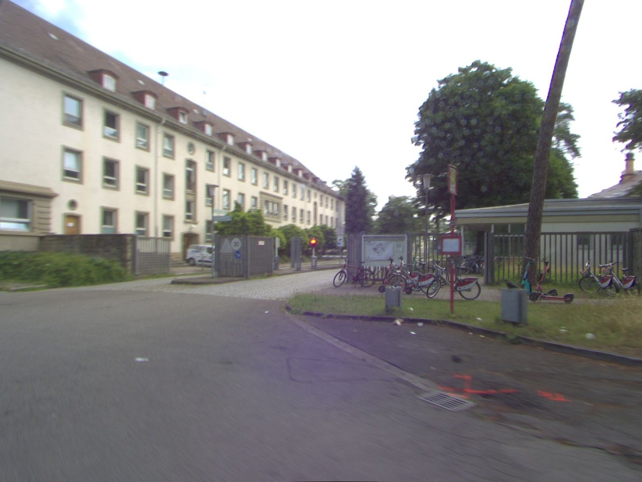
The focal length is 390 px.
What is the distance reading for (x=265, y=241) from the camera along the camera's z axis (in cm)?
2199

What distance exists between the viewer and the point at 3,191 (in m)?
23.0

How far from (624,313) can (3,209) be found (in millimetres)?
29376

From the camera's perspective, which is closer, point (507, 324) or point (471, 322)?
point (507, 324)

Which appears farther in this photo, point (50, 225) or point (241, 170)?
point (241, 170)

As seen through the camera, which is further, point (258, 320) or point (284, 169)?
point (284, 169)

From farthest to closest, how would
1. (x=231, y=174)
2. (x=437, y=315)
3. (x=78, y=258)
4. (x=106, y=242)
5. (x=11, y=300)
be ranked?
(x=231, y=174)
(x=106, y=242)
(x=78, y=258)
(x=11, y=300)
(x=437, y=315)

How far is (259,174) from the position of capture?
5020cm

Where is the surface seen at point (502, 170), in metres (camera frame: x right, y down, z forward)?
(16.18, -5.98, 34.50)

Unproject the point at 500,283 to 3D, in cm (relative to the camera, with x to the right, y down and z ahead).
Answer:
(733, 167, 1577)

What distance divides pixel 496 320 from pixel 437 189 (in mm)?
26284

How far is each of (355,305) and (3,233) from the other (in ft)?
73.8

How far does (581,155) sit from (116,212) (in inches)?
2305

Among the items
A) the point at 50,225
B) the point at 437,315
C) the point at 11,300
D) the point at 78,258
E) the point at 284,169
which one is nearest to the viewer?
the point at 437,315

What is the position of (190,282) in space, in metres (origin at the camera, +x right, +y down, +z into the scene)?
(-5.56, 1.73, 17.08)

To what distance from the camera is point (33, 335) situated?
7.06m

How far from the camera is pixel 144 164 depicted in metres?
32.6

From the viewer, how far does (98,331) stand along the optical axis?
759 centimetres

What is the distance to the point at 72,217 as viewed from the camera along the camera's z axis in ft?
88.9

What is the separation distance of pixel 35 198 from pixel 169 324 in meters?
22.0

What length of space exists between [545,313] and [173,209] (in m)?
32.7

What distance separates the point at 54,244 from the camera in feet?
81.5

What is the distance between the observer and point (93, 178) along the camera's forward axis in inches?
1116
